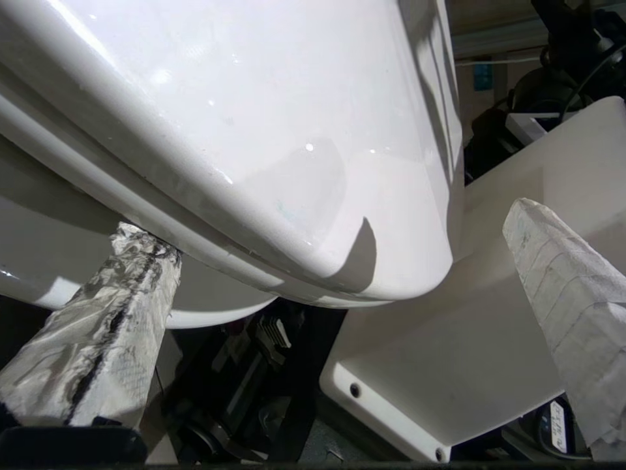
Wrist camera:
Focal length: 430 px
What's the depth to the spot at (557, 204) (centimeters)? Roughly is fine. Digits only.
26

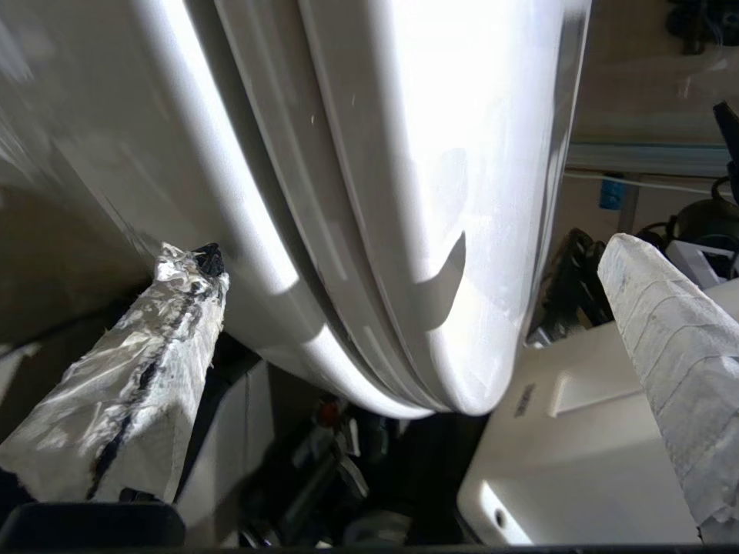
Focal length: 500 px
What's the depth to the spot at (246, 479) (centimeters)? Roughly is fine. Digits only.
43

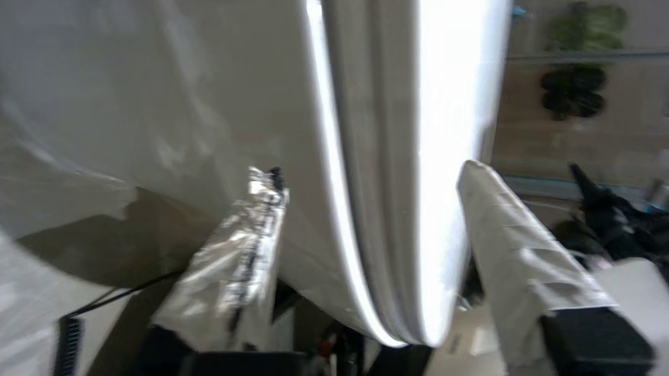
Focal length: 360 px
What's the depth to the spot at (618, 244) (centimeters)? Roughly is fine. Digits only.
62

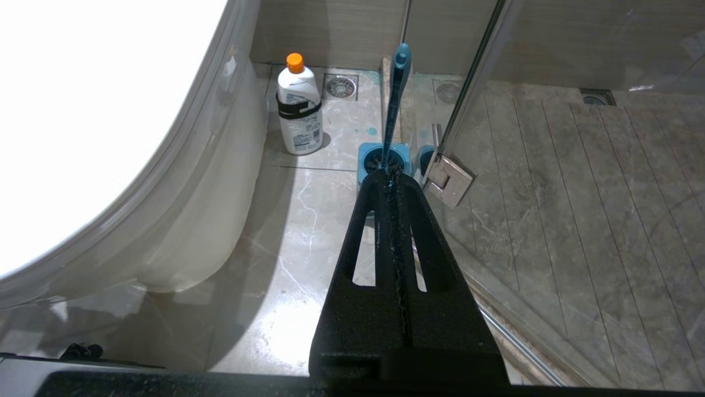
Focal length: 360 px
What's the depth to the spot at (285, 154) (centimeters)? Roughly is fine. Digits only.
78

